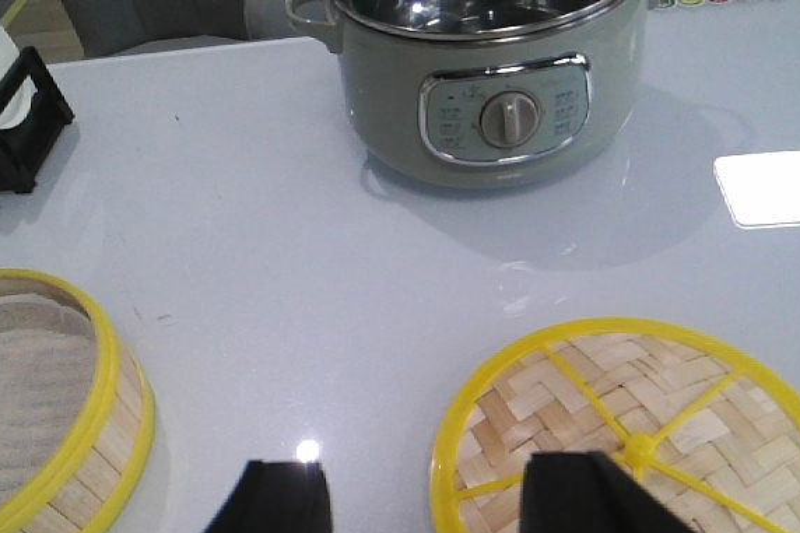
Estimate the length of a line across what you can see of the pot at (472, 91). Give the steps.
Actual span ≈ 22.2 cm
Edge pixels: (344, 93), (634, 93)
Span in the image = 634 − 344 = 290 px
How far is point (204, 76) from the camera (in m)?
0.731
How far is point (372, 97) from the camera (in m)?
0.514
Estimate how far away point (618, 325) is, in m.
0.438
